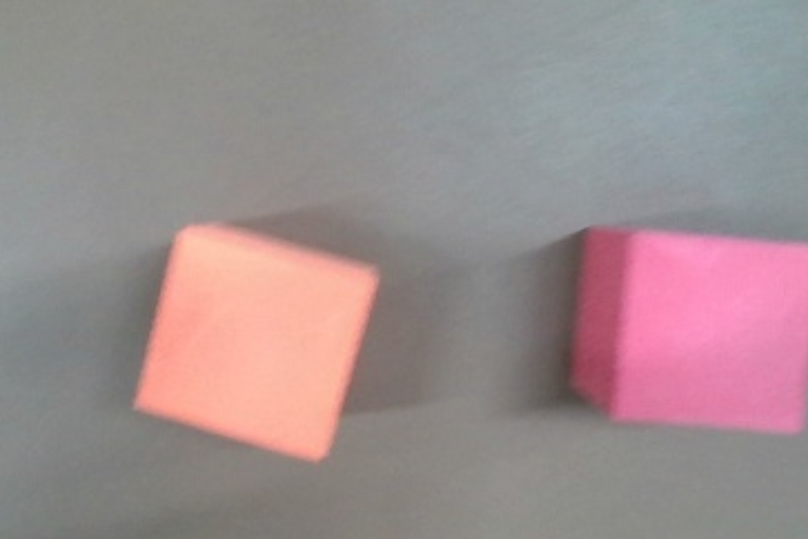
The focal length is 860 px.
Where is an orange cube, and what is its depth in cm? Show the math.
Position in the image: (261, 319)
Edges: (159, 311), (353, 367)
Size in the image = sqrt((353 - 159)**2 + (367 - 311)**2) = 202 px
Actual size ~ 6.3 cm
Depth = focal length * actual size / size in the image = 860 * 6.3 / 202 = 26.8 cm
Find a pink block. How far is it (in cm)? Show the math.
Position in the image: (695, 326)
Edges: (692, 424), (706, 237)
Size in the image = sqrt((706 - 692)**2 + (424 - 237)**2) = 188 px
Actual size ~ 5.8 cm
Depth = focal length * actual size / size in the image = 860 * 5.8 / 188 = 26.5 cm
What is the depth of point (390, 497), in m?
0.335
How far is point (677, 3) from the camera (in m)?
0.306
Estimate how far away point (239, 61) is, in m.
0.313
